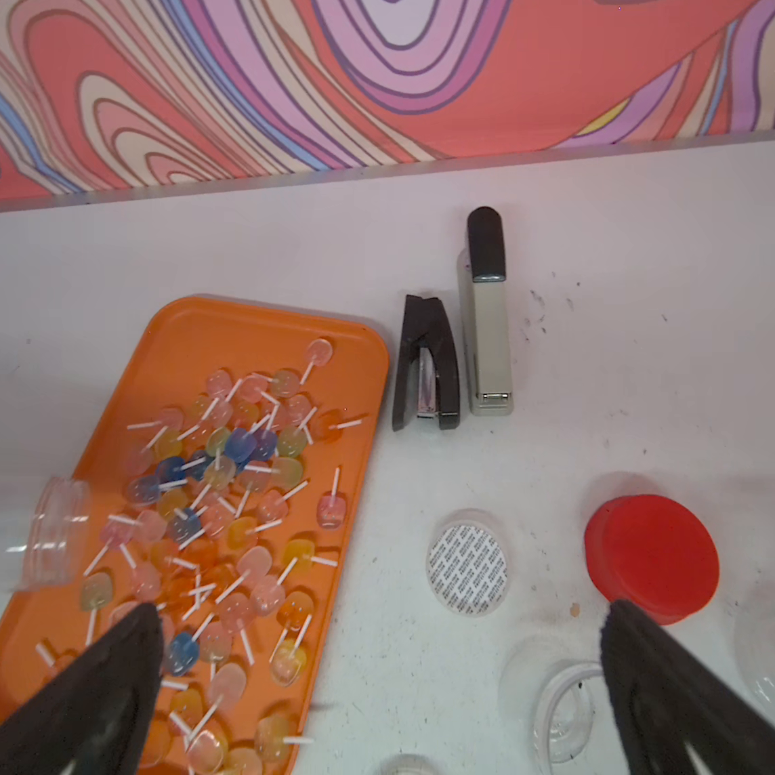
If the robot pushed the black stapler located at 425,364 sideways toward the red lid, would it push to the right or left, as seen by the camera? -> right
To bring the candies into the middle of the view after focusing on the red lid, should I tell the operator to pan left or right? -> left
Which is nearer the left edge of the frame, the candies or the white round seal? -> the candies
